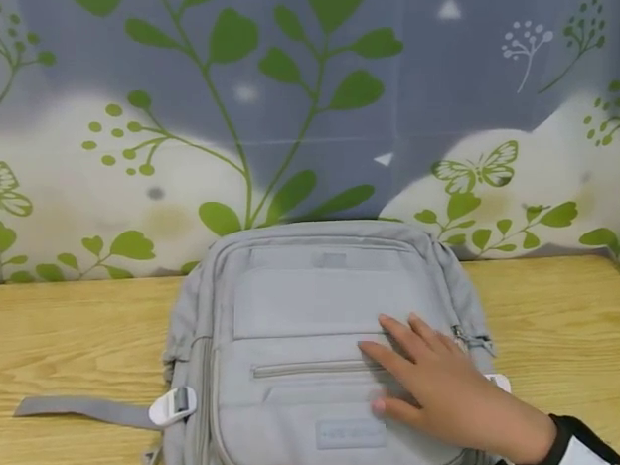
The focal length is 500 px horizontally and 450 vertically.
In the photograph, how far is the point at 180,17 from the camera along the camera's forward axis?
0.496 m

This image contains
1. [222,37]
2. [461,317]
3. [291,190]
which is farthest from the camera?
[291,190]

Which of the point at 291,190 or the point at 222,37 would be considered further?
the point at 291,190

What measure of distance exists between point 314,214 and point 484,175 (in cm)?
24.0

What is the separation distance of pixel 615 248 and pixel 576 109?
0.967 feet

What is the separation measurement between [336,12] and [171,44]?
0.172 metres

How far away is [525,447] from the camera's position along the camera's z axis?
342mm

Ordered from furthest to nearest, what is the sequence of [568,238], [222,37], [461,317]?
[568,238] > [461,317] > [222,37]

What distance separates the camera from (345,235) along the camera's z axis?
65.8 centimetres

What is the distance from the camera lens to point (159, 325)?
0.669m

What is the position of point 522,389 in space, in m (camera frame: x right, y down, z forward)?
(0.246, 0.202, 0.566)

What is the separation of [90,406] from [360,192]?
1.333 feet

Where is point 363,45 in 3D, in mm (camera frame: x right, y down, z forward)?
(58, -223, 523)

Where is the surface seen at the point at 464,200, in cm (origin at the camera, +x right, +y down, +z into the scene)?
(21.9, -5.1, 68.7)

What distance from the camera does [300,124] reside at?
58.3 cm

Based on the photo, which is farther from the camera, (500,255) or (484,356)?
(500,255)

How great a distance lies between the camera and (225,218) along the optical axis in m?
0.678

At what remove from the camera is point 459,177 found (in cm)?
65.7

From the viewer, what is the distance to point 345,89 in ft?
1.818

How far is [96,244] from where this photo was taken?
694mm

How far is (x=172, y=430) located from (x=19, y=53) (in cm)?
43.0

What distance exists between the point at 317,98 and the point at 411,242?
0.243 m
